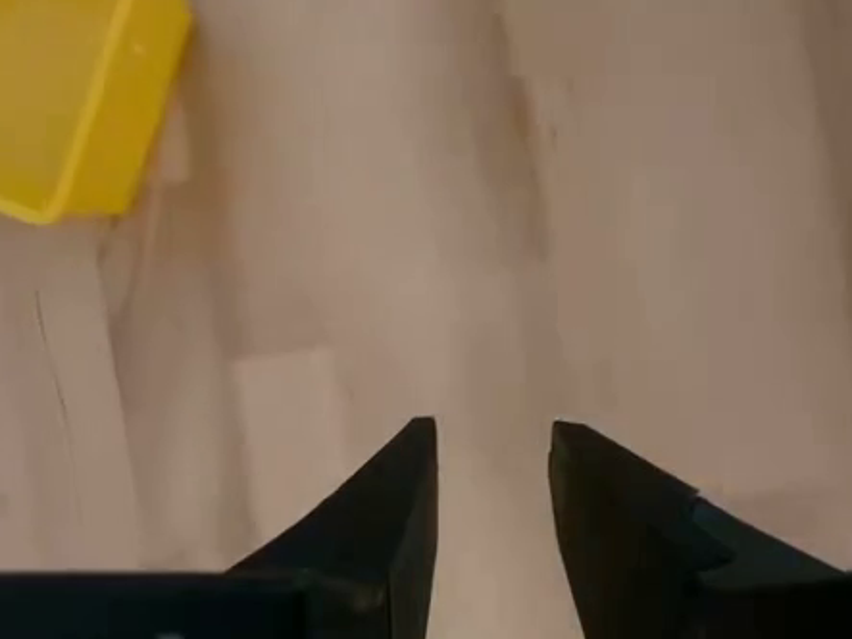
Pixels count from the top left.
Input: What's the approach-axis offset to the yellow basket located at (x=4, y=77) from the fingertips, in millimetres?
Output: 188
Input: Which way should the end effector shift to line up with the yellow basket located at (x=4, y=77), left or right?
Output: left
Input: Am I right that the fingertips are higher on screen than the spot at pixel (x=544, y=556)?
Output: yes
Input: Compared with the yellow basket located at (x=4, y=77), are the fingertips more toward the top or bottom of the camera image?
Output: bottom
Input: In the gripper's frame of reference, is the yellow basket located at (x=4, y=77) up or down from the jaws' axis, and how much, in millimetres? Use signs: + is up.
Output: 65
